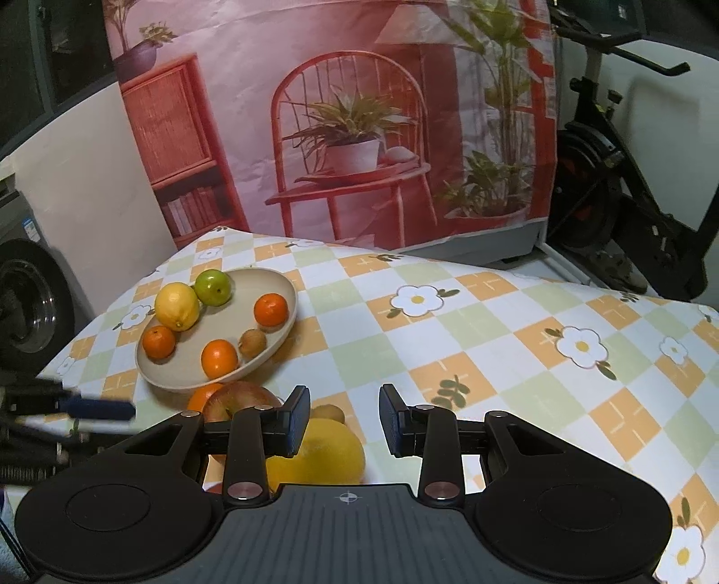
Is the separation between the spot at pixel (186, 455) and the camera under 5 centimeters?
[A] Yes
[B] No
[B]
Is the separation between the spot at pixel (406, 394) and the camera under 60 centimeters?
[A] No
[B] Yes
[B]
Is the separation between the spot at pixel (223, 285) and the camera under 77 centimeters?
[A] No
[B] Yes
[B]
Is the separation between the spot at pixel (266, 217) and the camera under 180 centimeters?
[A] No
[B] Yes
[B]
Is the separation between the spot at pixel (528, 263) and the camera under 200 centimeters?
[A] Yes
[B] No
[A]
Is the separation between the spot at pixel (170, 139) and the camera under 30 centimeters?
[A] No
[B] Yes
[A]
